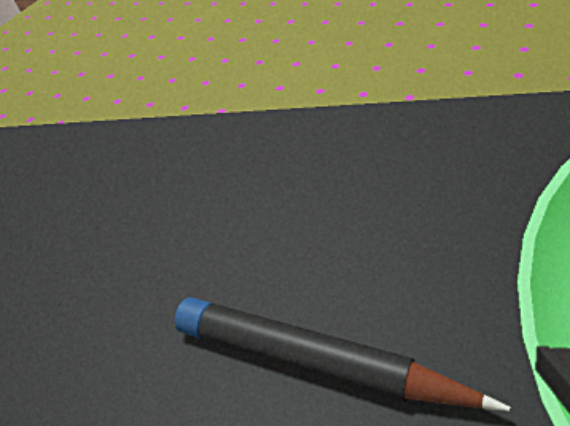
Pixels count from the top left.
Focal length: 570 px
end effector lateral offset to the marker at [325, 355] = Right by 0.016 m
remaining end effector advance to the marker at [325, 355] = 0.083 m
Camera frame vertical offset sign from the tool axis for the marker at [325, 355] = Down
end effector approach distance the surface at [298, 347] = 0.087 m
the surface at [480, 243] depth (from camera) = 0.223 m
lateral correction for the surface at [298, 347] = Right by 0.007 m
